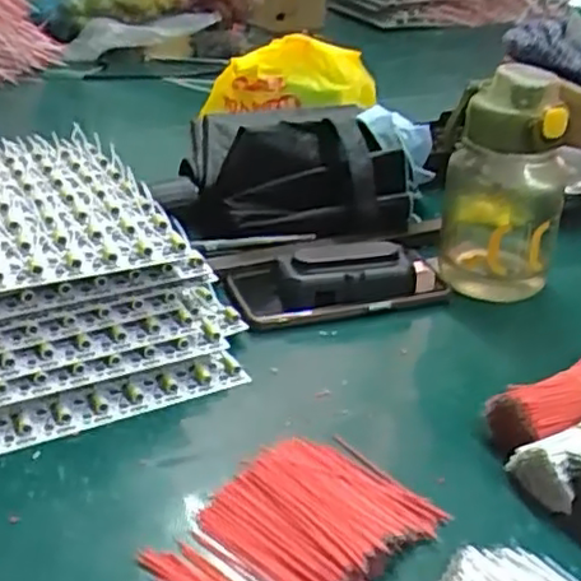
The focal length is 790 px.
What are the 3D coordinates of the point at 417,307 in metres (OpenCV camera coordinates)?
(0.096, 0.013, 0.605)

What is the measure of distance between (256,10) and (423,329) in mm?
749

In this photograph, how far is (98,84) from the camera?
3.624 feet

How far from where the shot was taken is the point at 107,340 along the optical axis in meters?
0.493

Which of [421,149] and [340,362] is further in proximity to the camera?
[421,149]

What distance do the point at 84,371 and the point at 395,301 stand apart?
23.8cm

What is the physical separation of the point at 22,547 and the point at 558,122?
0.426 metres

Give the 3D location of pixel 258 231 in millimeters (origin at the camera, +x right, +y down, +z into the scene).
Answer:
(-28, -51, 674)

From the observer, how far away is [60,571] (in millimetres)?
376

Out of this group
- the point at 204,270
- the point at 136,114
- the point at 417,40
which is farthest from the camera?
the point at 417,40

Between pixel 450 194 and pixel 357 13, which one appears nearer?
pixel 450 194

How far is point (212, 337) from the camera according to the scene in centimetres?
52.2

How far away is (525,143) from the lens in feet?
1.842

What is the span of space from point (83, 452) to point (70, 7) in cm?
92.3

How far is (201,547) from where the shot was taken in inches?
15.53

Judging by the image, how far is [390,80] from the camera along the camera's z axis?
4.341 feet

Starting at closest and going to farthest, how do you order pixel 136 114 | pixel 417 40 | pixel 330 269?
pixel 330 269
pixel 136 114
pixel 417 40

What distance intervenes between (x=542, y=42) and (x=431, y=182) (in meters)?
0.218

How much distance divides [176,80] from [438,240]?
56.8 centimetres

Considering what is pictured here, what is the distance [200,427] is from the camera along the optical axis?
18.97 inches

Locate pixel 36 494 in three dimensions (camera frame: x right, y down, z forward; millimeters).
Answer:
(-133, 107, 419)

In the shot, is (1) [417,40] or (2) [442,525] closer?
(2) [442,525]

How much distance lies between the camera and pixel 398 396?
521 mm
